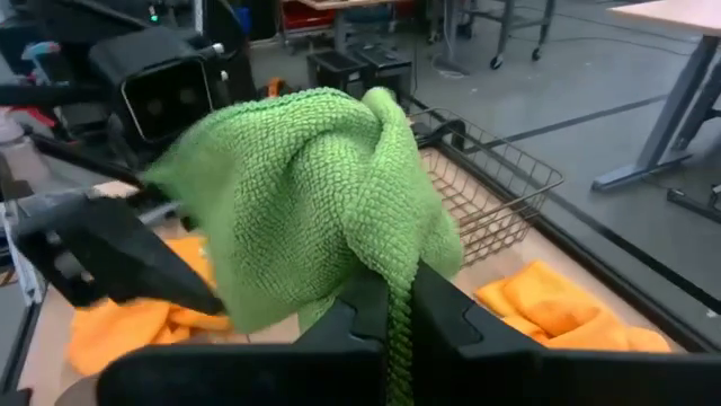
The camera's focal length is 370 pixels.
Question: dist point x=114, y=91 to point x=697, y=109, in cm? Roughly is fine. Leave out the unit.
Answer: 286

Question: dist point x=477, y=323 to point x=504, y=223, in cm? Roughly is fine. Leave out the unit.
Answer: 57

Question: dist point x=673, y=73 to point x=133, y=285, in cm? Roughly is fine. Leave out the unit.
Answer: 448

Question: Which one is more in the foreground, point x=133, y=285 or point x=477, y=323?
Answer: point x=477, y=323

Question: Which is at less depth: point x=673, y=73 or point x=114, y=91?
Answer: point x=114, y=91

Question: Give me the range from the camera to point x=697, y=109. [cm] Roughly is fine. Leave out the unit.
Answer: 210

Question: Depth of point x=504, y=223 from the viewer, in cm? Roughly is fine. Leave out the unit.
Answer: 60

